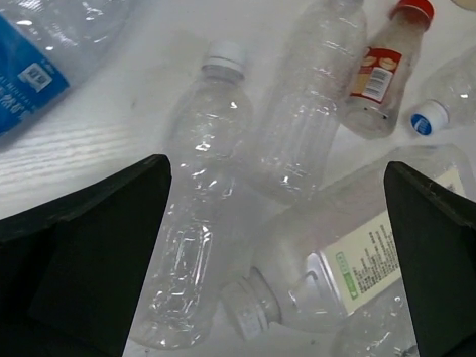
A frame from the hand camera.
how far do I still have to push forward to be even with the red-capped bottle located at 382,74
Report lengths in mm. Answer: The remaining forward travel before the fingers are even with the red-capped bottle located at 382,74 is 171 millimetres.
Camera view: the red-capped bottle located at 382,74 left or right of the gripper? Answer: To bring the tool in line with the red-capped bottle located at 382,74, nudge it right.
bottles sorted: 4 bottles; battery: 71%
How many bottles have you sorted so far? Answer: 4 bottles
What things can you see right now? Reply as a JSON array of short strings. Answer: ["clear plastic bottles", "bottle with a red cap", "bottle with a blue label", "bottle with a white label", "pale surface", "dark gripper fingers"]
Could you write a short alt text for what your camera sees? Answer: Several clear plastic bottles lie scattered on a pale surface, with two dark gripper fingers in the foreground.
How far off is the white-capped bottle located at 196,190 from the hand's fingertips? Report lengths in mm. Answer: Right now, the white-capped bottle located at 196,190 is 180 millimetres from the gripper tips.
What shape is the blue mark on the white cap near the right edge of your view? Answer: The blue mark is round.
Please find the distance between the blue-labelled bottle located at 39,38 and the gripper's fingertips. Report lengths in mm. Answer: The gap between the jaw tips and the blue-labelled bottle located at 39,38 is about 197 millimetres.
